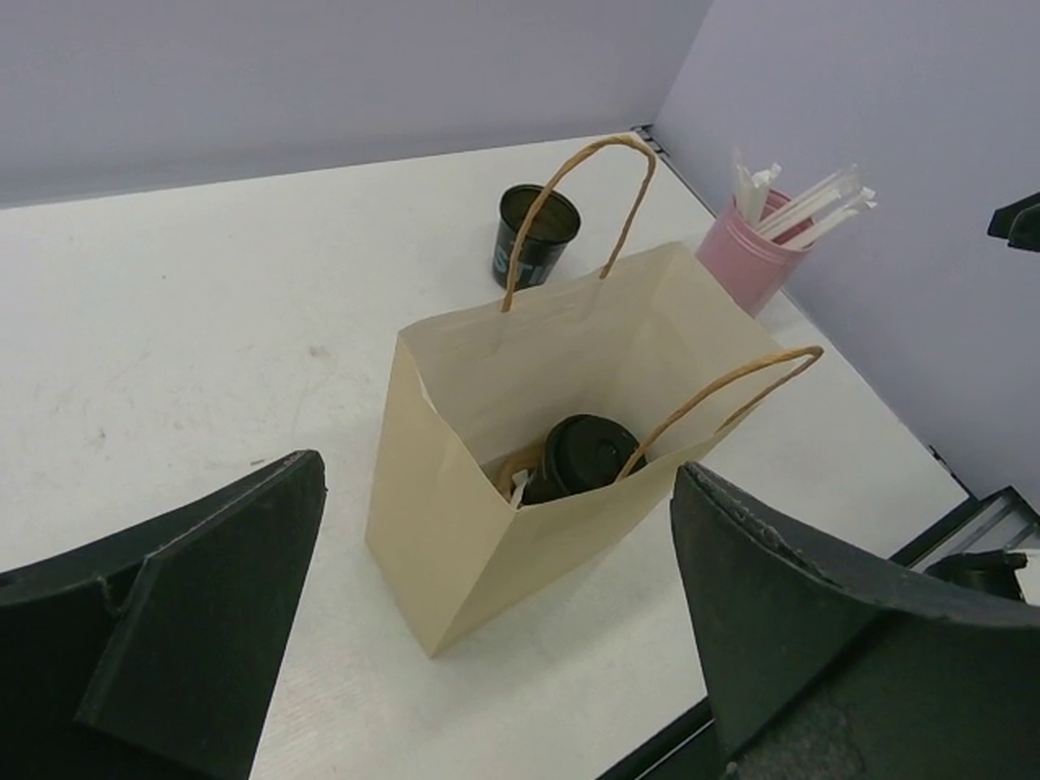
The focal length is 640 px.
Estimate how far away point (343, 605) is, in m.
0.500
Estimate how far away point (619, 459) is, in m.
0.501
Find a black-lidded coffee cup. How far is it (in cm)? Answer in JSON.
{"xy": [554, 228], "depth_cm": 68.9}
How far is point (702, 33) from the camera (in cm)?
92.2
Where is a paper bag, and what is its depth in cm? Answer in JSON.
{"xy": [637, 337], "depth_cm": 47.1}
